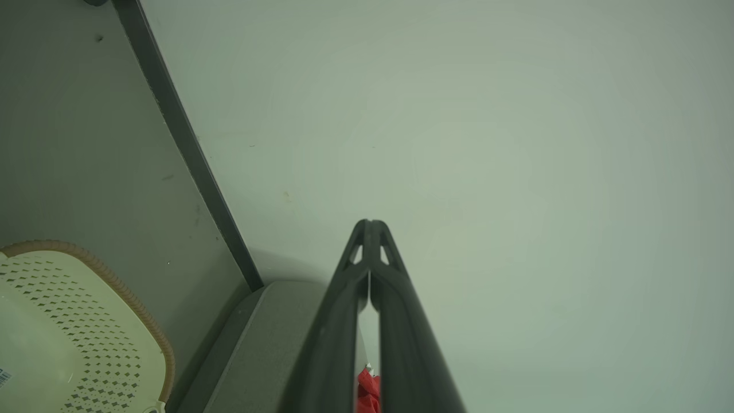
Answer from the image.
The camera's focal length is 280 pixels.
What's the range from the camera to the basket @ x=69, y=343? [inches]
14.9 in
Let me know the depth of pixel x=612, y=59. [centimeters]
44.7 cm
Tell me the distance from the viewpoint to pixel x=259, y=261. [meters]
0.827 m
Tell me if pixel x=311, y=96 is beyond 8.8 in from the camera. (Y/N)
Y
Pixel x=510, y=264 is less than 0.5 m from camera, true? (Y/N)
N
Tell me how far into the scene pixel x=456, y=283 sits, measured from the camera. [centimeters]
78.0 cm
